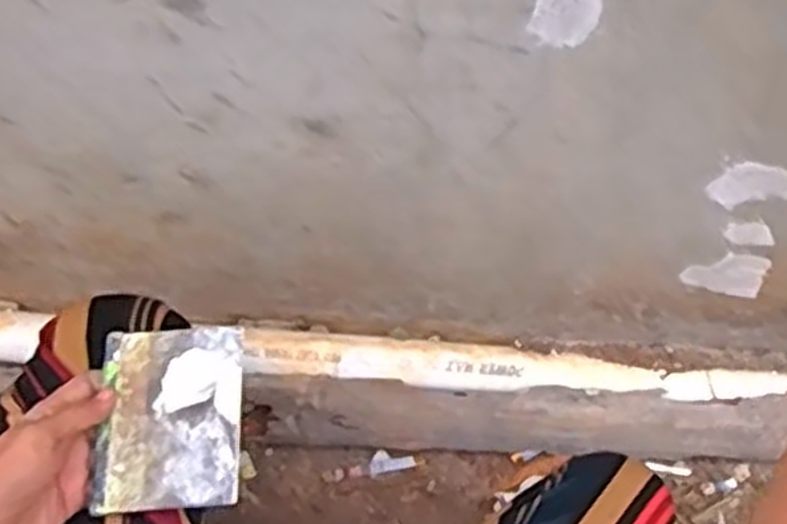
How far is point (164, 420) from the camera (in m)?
0.589
